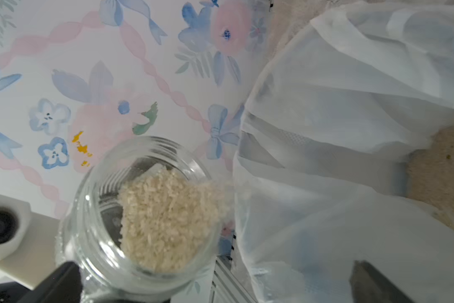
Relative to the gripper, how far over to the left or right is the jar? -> Approximately 4.1 centimetres to the left.
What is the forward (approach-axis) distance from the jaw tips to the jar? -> Approx. 7.7 centimetres.
